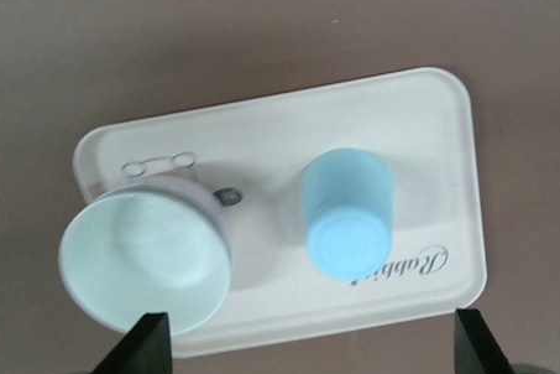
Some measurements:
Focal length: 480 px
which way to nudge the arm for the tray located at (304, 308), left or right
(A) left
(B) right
(A)

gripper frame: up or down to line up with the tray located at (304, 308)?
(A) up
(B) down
(B)

